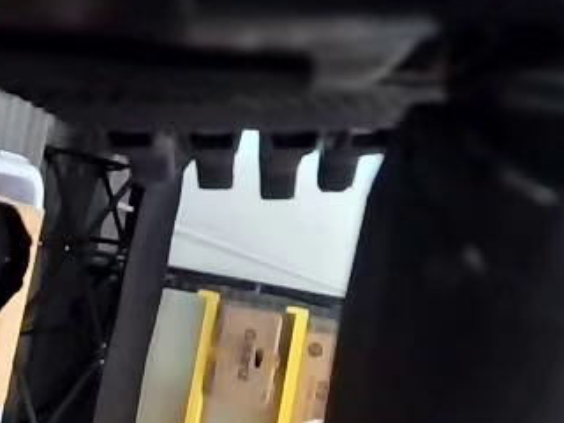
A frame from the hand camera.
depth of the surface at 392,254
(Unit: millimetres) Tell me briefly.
Maybe 61 millimetres.

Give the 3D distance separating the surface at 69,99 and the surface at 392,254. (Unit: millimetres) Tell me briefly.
~43 millimetres

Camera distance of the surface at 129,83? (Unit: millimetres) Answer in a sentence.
I'd estimate 61 millimetres.

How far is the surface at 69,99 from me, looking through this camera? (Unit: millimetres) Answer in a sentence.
The surface at 69,99 sits about 64 millimetres away.

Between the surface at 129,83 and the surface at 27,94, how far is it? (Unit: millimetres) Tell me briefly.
Straight line: 13 millimetres.

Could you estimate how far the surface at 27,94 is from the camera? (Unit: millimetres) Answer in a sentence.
It's 63 millimetres away.

